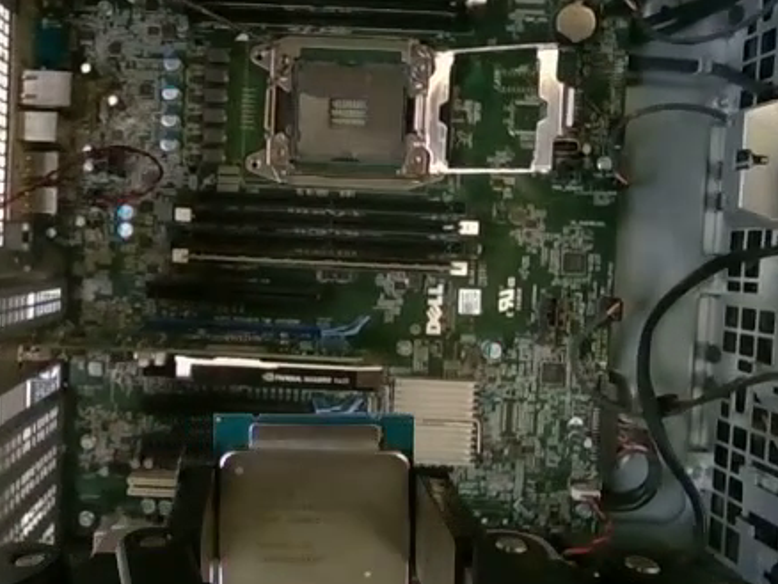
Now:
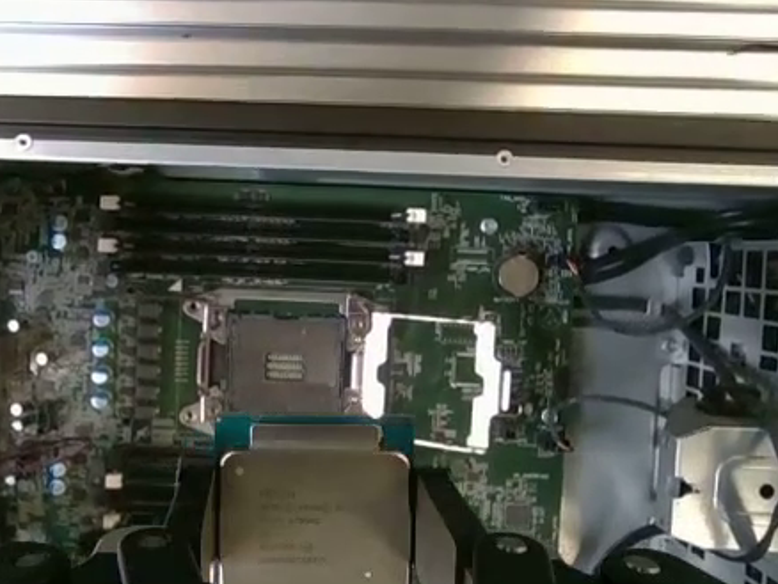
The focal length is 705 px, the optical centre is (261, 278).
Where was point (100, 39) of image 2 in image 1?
out of view
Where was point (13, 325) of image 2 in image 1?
[85, 71]
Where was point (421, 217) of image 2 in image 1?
out of view
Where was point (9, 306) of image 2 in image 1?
[80, 56]
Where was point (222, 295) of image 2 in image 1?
[289, 44]
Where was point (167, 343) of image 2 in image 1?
[234, 92]
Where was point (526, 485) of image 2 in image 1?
[583, 232]
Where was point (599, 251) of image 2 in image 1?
[652, 10]
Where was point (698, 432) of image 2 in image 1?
[765, 107]
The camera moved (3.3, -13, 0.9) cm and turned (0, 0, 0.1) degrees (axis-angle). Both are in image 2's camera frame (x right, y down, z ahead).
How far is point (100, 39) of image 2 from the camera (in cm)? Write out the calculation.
In image 1: out of view, so can't triangulate
Estimated depth ≈ 19.6 cm
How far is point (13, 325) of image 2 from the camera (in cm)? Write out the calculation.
In image 1: (85, 71)
Lens distortion: small
With the camera's turn undone = (85, 71) rotated by (0, 0, -0.1) degrees = (85, 71)
Parallax in y = 71 - 325 = -254 px
Pixels from centre = 71 - 278 = -207 px
Depth = (focal length · move down - pixels from centre · move ahead) / parallax = (705 · (-13) - (-207) · 0.9) / (-254) = (-9165 - (-186.3)) / (-254) = -8978.7 / (-254) = 35.3 cm
